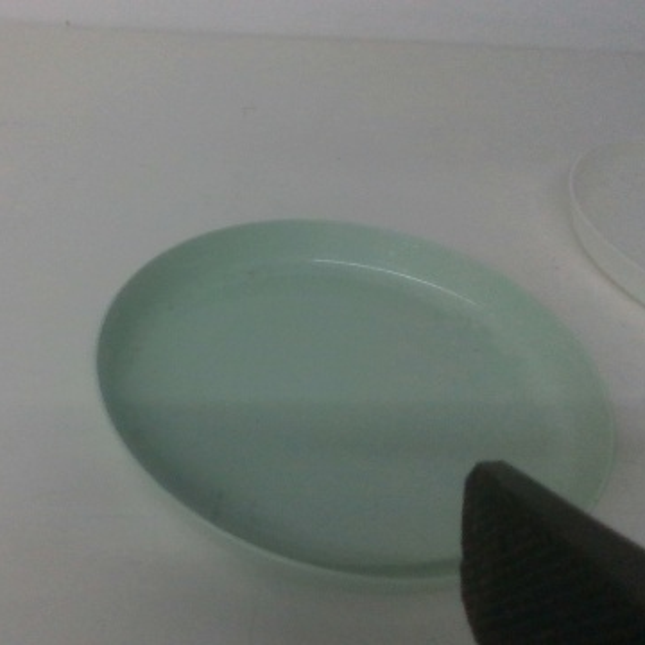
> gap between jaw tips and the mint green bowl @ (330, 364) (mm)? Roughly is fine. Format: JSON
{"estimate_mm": 203}
